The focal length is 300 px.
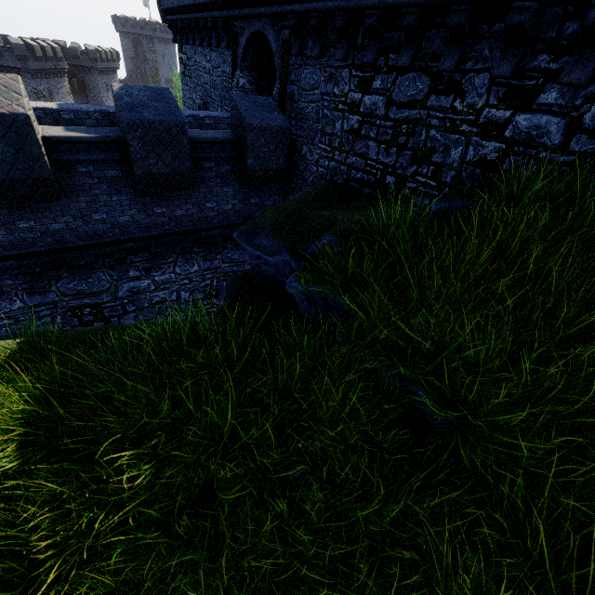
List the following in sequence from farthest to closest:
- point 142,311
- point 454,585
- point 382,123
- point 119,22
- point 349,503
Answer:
point 119,22 → point 142,311 → point 382,123 → point 349,503 → point 454,585

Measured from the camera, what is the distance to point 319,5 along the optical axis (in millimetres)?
6949

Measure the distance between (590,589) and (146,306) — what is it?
11512mm

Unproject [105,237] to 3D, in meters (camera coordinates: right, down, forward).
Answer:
(-5.28, -1.65, 8.19)

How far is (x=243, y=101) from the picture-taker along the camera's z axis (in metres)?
8.48

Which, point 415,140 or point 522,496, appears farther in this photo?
point 415,140

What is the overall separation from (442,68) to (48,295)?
11.2m

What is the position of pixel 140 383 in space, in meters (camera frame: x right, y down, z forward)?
(-1.78, 0.98, 3.38)

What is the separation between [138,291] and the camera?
10.2 m

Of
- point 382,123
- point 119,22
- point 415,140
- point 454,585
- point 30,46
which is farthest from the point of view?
point 119,22

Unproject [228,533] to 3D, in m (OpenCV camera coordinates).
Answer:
(-0.66, 2.26, 2.85)

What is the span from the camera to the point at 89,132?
704 cm

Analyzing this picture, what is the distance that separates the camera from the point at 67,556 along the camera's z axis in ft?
8.55

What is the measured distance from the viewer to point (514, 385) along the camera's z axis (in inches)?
106

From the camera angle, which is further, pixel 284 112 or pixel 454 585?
pixel 284 112

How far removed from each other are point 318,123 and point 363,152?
2048 mm

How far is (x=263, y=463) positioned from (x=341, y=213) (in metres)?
4.97

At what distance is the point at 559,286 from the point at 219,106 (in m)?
14.9

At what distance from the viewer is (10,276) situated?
7922 mm

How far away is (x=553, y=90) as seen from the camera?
434 cm

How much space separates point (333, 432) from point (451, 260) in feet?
7.49

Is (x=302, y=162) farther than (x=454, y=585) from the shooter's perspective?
Yes

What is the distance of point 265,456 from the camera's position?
331 cm
